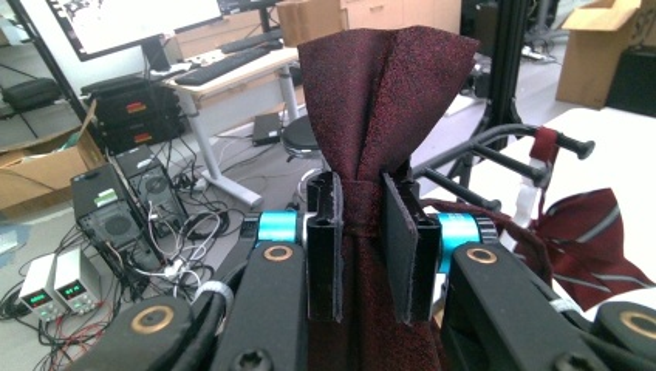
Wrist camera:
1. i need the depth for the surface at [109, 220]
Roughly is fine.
47 in
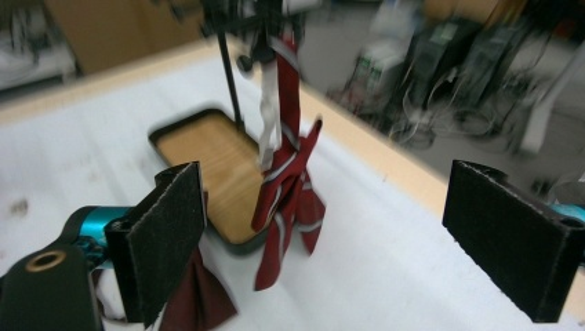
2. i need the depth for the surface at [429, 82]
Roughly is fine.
54 in
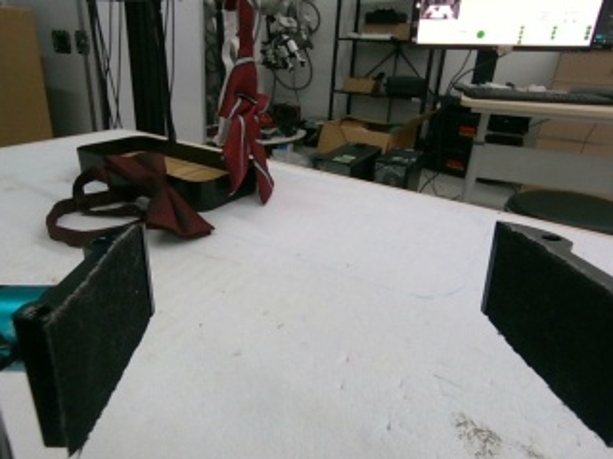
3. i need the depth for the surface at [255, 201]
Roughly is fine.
16 in
